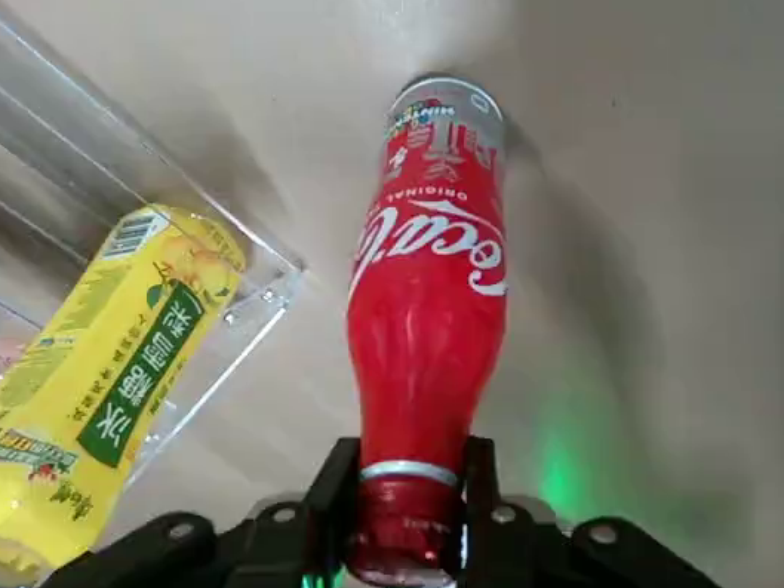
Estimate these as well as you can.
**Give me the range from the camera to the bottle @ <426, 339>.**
14 centimetres.

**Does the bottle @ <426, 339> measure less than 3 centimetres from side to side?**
No

